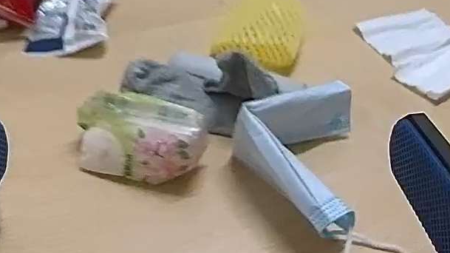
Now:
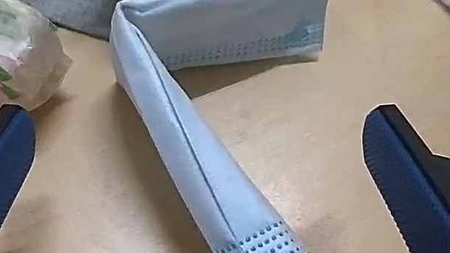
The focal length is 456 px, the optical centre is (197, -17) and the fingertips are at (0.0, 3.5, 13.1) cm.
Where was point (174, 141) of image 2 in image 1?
[283, 166]
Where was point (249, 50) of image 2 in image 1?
[310, 133]
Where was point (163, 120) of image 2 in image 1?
[276, 157]
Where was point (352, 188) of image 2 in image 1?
[376, 202]
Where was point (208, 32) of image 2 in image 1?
[288, 121]
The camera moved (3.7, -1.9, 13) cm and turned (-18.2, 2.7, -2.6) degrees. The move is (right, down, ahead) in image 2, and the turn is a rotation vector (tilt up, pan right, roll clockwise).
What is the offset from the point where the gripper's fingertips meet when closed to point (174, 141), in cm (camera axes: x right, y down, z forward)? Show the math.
Same point in image 1: (283, 166)
Lens distortion: too large to triangulate
Estimated depth ~ 11.4 cm
Right of the camera ~ -0.6 cm
Down from the camera ~ 4.1 cm
From the fingertips = (right, down, depth) - fingertips = (-0.6, 4.1, 11.4) - (0.0, 3.5, 13.1) = (-0.6, 0.6, -1.7) cm
Would closing now pinch that exact spot? yes
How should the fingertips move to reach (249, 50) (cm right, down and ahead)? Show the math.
Same point in image 1: (310, 133)
Lens distortion: too large to triangulate
Estimated depth ~ 17.9 cm
Right of the camera = (x - centre x) * depth / focal length = (249 - 197) * 17.9 / 456 = 2.0 cm
Down from the camera = (y - centre y) * depth / focal length = (50 - (-17)) * 17.9 / 456 = 2.6 cm
From the fingertips = (right, down, depth) - fingertips = (2.0, 2.6, 17.9) - (0.0, 3.5, 13.1) = (2.0, -0.9, 4.8) cm
Would closing now pinch that exact spot? no
